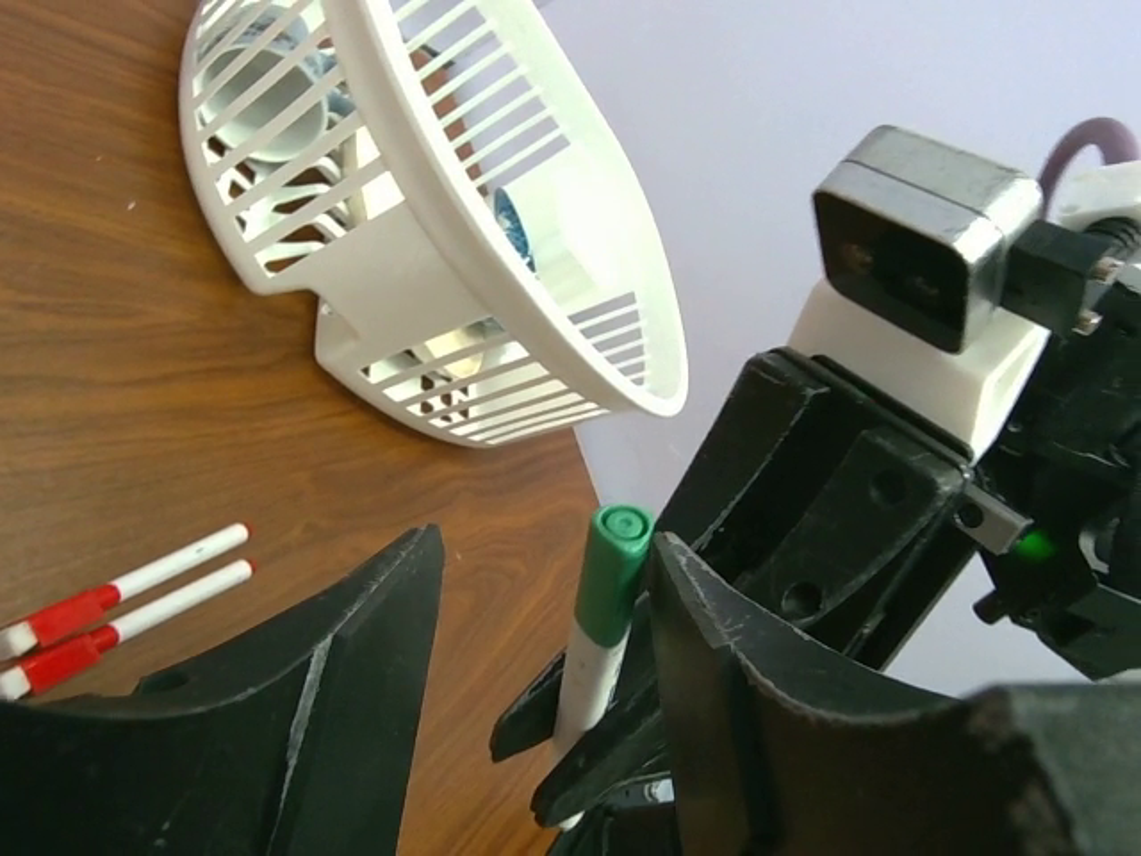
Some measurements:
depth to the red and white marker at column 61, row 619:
9.5 inches.
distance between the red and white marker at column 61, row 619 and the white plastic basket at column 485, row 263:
8.6 inches.
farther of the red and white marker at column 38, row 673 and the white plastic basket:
The white plastic basket.
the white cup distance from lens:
15.0 inches.
